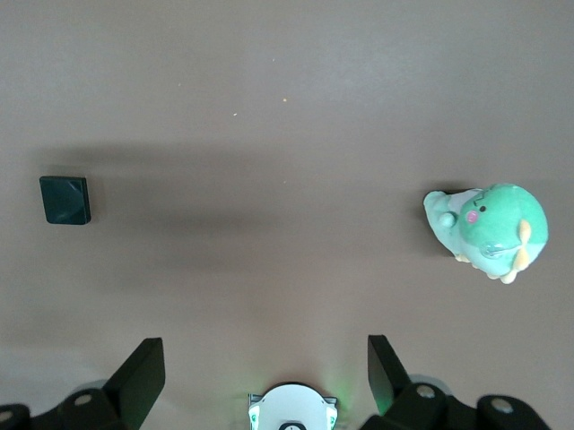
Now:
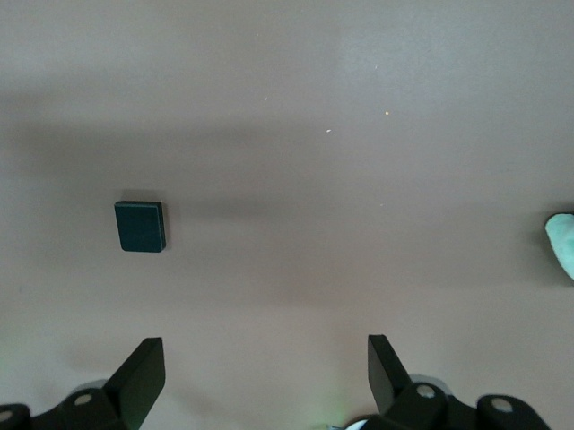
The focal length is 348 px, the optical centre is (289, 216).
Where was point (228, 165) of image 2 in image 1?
[147, 143]
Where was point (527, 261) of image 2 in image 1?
[412, 233]
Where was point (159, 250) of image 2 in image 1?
[83, 222]
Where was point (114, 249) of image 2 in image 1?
[39, 221]
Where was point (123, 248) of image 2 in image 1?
[48, 220]
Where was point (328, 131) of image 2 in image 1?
[235, 114]
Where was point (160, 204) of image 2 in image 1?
[84, 179]
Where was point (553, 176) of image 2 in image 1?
[427, 158]
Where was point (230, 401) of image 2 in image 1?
hidden
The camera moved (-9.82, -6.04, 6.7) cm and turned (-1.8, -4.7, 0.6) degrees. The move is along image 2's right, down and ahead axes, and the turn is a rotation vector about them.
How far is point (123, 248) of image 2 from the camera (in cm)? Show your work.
Match in image 1: (48, 220)
Lens distortion: small
Corrected for the turn = (48, 220) rotated by (1.8, 4.7, -0.6) degrees = (88, 211)
Parallax in y = 211 − 248 = -37 px
Pixels from centre = 211 − 216 = -5 px
Depth = (focal length × move down − pixels from centre × move ahead) / parallax = (348 × (-6.04) − (-5) × 6.7) / (-37) = (-2101.92 − (-33.5)) / (-37) = -2068.42 / (-37) = 55.9 cm
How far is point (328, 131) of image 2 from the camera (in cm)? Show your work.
Match in image 1: (235, 114)
Lens distortion: small
Corrected for the turn = (235, 114) rotated by (1.8, 4.7, -0.6) degrees = (262, 103)
Parallax in x = 262 − 328 = -66 px
Pixels from centre = 262 − 289 = -27 px
Depth = (focal length × move right − pixels from centre × move ahead) / parallax = (348 × (-9.82) − (-27) × 6.7) / (-66) = (-3417.36 − (-180.9)) / (-66) = -3236.46 / (-66) = 49.0 cm
